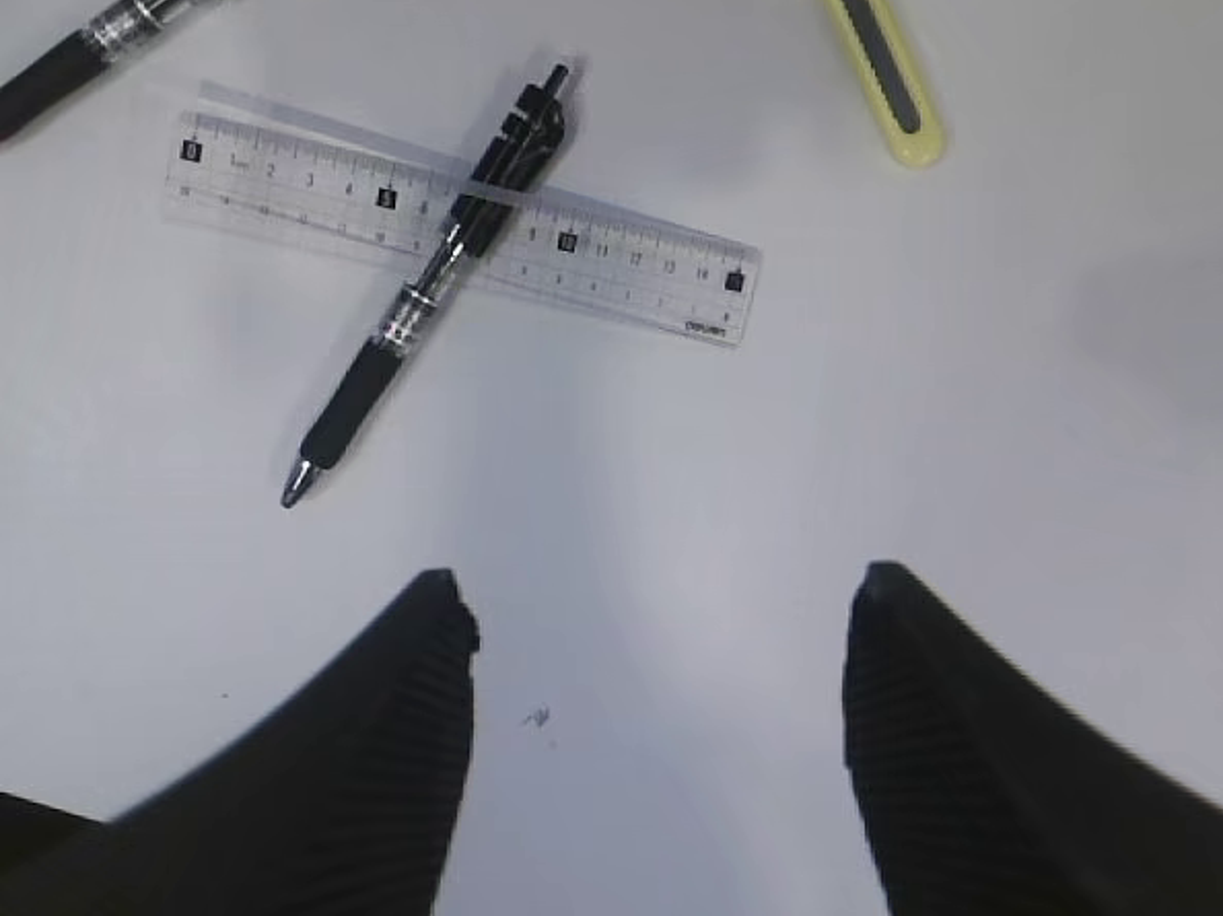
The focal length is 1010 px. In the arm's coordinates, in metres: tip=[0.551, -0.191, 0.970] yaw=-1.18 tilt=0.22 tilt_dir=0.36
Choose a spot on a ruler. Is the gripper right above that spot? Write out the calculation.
Ruler: at (262, 180)
Going straight down, the gripper lands at: (637, 344)
Error right in the image ≈ -0.099 m
Error up in the image ≈ 0.047 m
Image right, in the arm's axes = (cos(yaw), sin(yaw)) = (cos(-1.18), sin(-1.18)) = (0.381, -0.925)
Image up, in the arm's axes = (-sin(yaw), cos(yaw)) = (0.925, 0.381)
Move = error right × image right + error up × image up = -0.099 × (0.381, -0.925) + 0.047 × (0.925, 0.381) = (0.006, 0.109) m
New position = tip + move = (0.551, -0.191) + (0.006, 0.109) = (0.557, -0.082) m
Length of the move = √(0.006² + 0.109²) = 0.109 m
Lined up (within 0.02 m)? 0.109 ≥ 0.02, so no
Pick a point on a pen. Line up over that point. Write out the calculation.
Pen: at (532, 132)
Going straight down, the gripper lands at: (637, 344)
Error right in the image ≈ -0.028 m
Error up in the image ≈ 0.060 m
Image right, in the arm's axes = (cos(yaw), sin(yaw)) = (cos(-1.18), sin(-1.18)) = (0.381, -0.925)
Image up, in the arm's axes = (-sin(yaw), cos(yaw)) = (0.925, 0.381)
Move = error right × image right + error up × image up = -0.028 × (0.381, -0.925) + 0.060 × (0.925, 0.381) = (0.045, 0.049) m
New position = tip + move = (0.551, -0.191) + (0.045, 0.049) = (0.596, -0.142) m
Length of the move = √(0.045² + 0.049²) = 0.067 m
Lined up before moving (within 0.02 m)? 0.067 ≥ 0.02, so no
